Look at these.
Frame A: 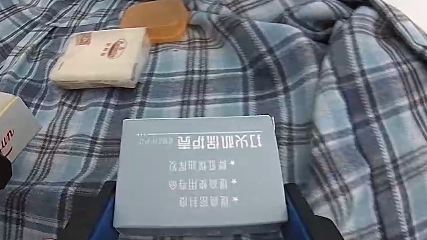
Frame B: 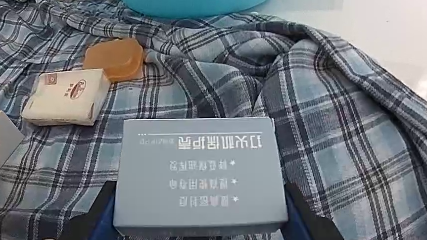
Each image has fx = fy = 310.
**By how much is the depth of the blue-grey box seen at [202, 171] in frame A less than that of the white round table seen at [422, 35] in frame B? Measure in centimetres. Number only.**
17.6

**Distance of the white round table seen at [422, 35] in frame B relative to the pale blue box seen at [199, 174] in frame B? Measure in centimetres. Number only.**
34.2

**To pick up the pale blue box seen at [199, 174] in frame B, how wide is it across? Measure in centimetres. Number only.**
6.1

